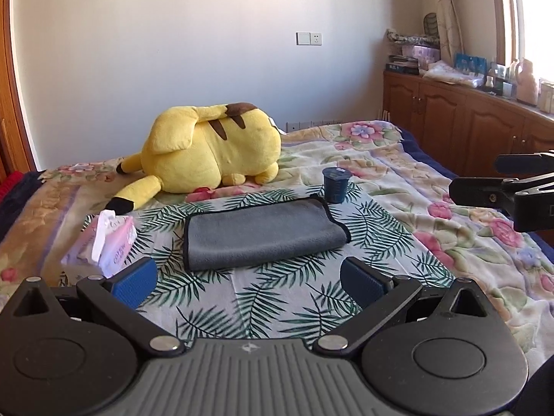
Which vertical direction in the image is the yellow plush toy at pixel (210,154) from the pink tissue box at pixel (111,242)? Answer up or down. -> up
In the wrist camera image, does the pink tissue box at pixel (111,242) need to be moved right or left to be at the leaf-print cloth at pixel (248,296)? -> right
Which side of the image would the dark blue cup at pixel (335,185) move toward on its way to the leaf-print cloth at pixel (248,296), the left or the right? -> left
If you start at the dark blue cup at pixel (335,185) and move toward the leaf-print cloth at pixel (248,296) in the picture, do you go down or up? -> down
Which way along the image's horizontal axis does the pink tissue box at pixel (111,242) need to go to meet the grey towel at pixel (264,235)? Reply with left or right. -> right
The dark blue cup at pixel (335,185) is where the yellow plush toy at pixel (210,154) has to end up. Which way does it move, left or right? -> right
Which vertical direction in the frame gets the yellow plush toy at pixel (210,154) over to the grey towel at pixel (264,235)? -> down
